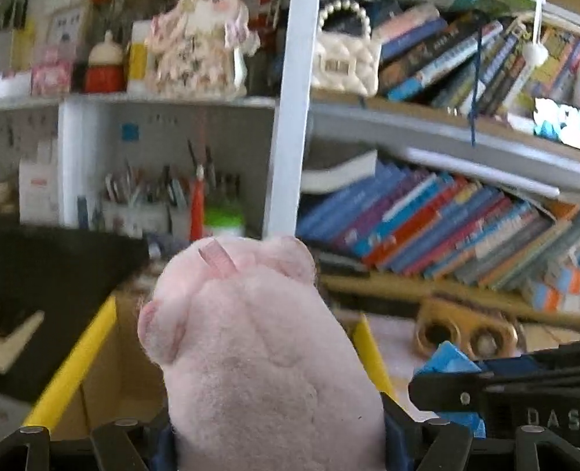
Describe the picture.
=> A pale pink plush toy is in front of a yellow-edged bin, with dark gripper parts at the bottom and shelves of books and other items behind.
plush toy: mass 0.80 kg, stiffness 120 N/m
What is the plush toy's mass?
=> 0.80 kg
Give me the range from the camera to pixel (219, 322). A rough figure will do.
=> Estimated at 0.11 meters.
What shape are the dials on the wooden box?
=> round
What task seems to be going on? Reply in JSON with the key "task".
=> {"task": "moving a pink plush toy at a yellow-edged bin"}
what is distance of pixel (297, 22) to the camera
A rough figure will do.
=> Close to 0.56 meters.
